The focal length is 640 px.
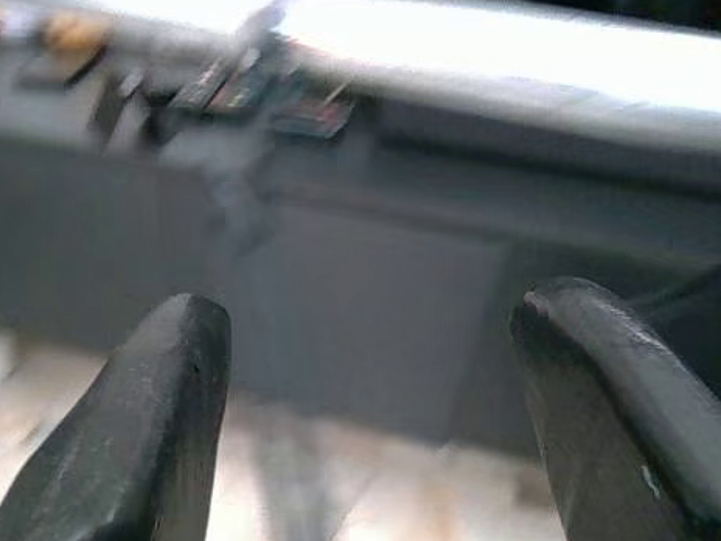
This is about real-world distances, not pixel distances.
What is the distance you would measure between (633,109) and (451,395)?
38.6 cm

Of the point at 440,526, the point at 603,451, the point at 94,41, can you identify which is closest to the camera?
the point at 603,451

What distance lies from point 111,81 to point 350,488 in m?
0.67

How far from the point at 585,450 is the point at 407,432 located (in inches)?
29.40

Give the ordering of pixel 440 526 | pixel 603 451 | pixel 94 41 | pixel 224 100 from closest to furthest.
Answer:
pixel 603 451 → pixel 224 100 → pixel 94 41 → pixel 440 526

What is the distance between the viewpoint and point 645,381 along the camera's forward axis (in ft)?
0.23

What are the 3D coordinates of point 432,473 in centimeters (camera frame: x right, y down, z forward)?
(11.5, 32.5, 101.5)

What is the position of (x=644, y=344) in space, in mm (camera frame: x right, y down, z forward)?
(33, 9, 75)

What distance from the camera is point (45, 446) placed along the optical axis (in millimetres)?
62

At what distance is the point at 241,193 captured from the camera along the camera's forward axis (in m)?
0.65

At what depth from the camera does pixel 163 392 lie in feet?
0.22

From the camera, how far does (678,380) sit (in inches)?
2.70

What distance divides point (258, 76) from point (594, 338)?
0.76 meters

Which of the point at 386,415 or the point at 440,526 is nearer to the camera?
the point at 386,415

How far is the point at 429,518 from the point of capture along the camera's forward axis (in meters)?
0.95

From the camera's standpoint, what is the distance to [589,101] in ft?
2.38

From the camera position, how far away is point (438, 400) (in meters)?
0.77

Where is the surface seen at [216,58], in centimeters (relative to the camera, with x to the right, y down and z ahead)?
(-17.9, -26.4, 78.2)

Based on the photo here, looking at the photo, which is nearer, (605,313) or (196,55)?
(605,313)

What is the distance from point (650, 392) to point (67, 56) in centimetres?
87.7

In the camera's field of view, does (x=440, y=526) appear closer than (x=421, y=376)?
No

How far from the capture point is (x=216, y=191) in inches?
25.78

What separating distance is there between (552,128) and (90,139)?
1.684 feet
